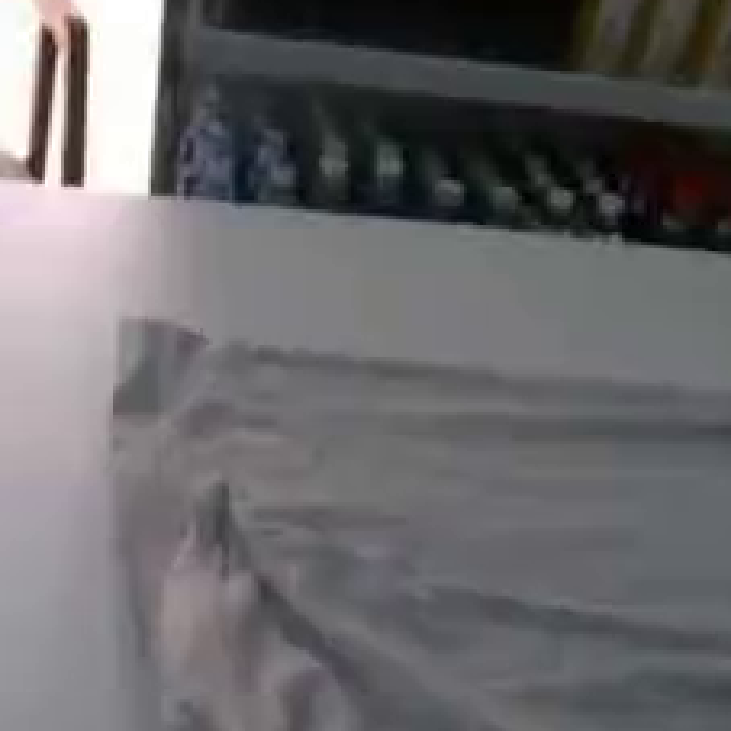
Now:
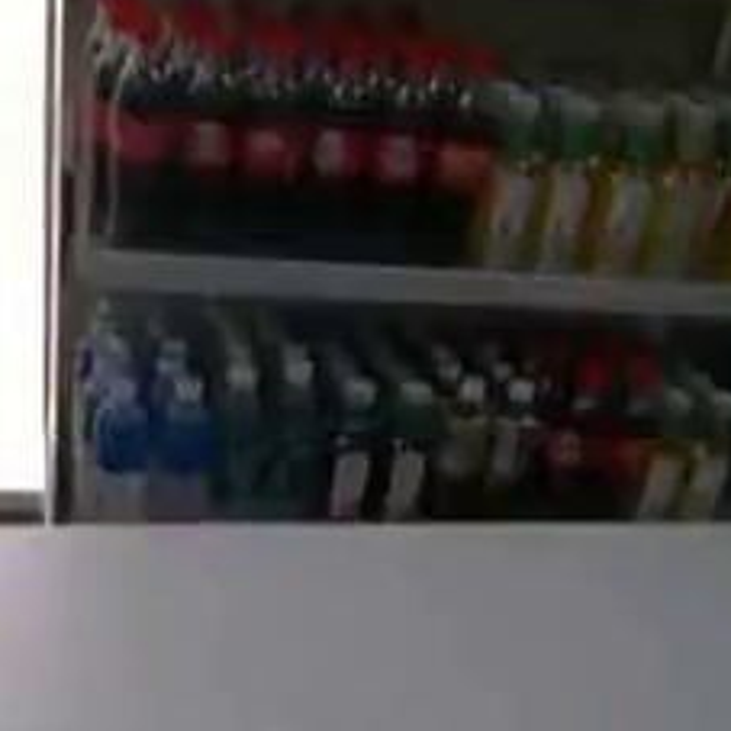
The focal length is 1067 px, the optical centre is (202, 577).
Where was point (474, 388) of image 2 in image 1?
[563, 198]
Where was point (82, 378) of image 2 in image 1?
[184, 160]
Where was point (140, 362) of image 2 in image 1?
[239, 146]
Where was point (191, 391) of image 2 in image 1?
[285, 176]
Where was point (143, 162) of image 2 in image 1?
out of view
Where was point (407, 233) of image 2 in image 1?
[511, 30]
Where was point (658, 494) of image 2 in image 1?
out of view
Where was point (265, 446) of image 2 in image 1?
hidden
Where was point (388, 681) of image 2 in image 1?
[367, 308]
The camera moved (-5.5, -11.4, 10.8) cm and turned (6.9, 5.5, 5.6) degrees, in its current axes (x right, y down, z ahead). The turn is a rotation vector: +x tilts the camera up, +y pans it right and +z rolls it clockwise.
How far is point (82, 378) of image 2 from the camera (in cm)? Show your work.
In image 1: (184, 160)
Lens distortion: small
Without the rotation = (184, 160) rotated by (-6.9, -5.5, -5.6) degrees = (50, 308)
Parallax in y = 308 - 378 = -70 px
Pixels from centre = 308 - 577 = -269 px
Depth = (focal length * move down - pixels from centre * move ahead) / parallax = (1067 * (-11.4) - (-269) * 10.8) / (-70) = (-12163.8 - (-2905.2)) / (-70) = -9258.6 / (-70) = 132.3 cm
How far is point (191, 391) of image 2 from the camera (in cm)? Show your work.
In image 1: (285, 176)
Lens distortion: small
Without the rotation = (285, 176) rotated by (-6.9, -5.5, -5.6) degrees = (149, 316)
Parallax in y = 316 - 391 = -75 px
Pixels from centre = 316 - 577 = -261 px
Depth = (focal length * move down - pixels from centre * move ahead) / parallax = (1067 * (-11.4) - (-261) * 10.8) / (-75) = (-12163.8 - (-2818.8)) / (-75) = -9345 / (-75) = 124.6 cm
